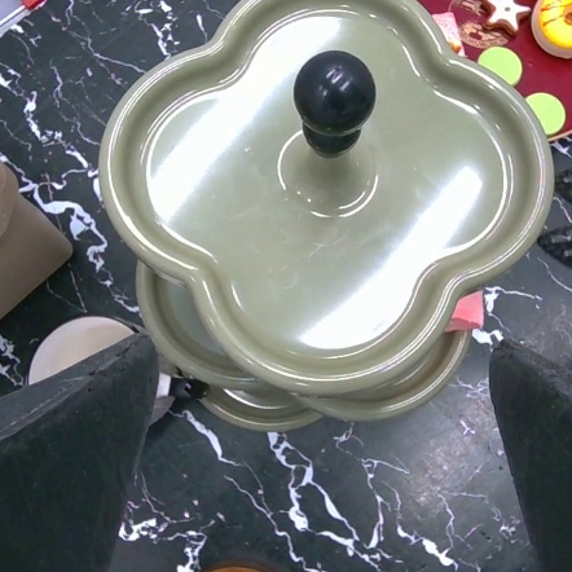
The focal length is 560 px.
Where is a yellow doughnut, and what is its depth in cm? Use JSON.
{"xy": [571, 18], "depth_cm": 53.0}
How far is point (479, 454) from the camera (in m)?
0.476
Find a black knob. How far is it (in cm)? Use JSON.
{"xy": [334, 83], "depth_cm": 18.9}
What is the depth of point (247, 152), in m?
0.261
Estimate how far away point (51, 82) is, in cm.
52.8
